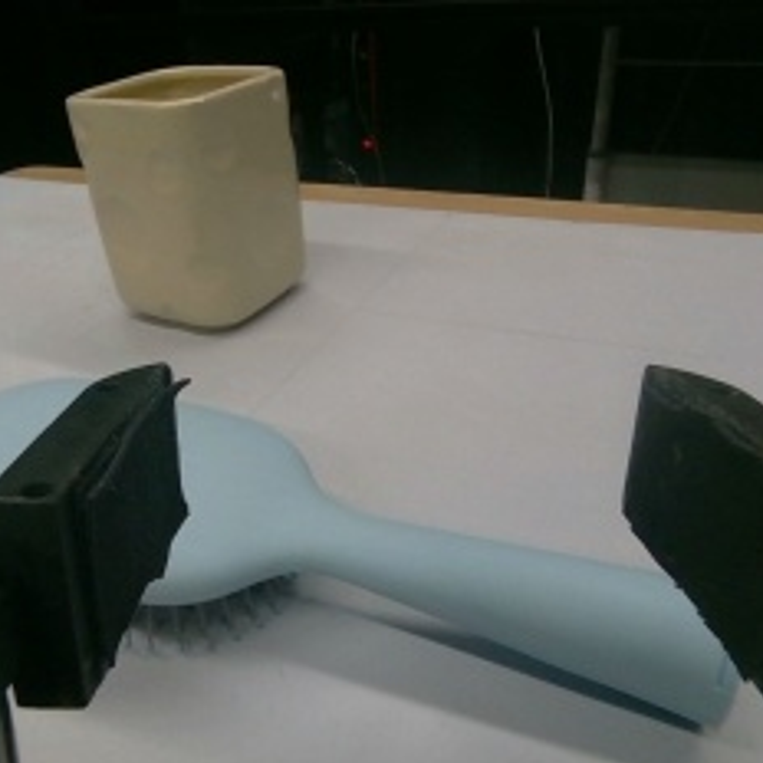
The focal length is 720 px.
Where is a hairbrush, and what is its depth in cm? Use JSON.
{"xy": [376, 550], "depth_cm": 17.7}
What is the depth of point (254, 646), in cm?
19.0
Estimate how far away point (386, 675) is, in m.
0.18
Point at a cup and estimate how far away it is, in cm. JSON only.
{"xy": [192, 195], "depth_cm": 30.2}
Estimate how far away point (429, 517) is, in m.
0.23
